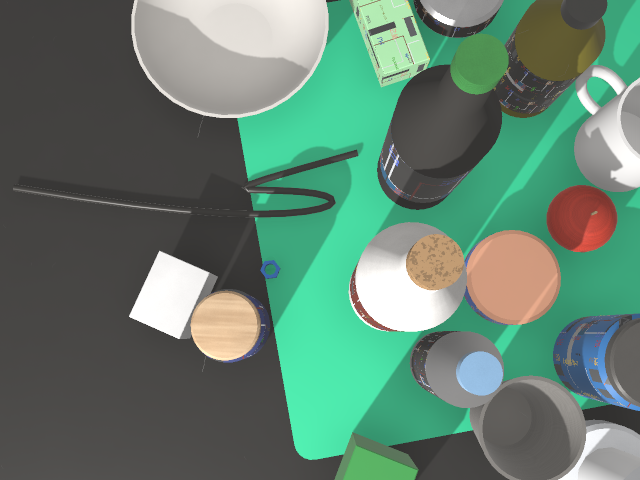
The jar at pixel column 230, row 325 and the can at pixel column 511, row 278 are 25.3 cm apart.
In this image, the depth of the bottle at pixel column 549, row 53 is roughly 60.0 cm.
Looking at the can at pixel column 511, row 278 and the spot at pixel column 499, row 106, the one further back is the can at pixel column 511, row 278.
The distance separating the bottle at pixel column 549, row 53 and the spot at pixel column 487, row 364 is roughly 25.0 cm.
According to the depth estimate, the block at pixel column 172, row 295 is 66.6 cm from the camera.
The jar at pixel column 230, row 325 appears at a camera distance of 62.1 cm.
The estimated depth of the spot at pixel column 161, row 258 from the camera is 67.0 cm.
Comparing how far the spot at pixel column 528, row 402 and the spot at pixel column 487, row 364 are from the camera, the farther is the spot at pixel column 528, row 402.
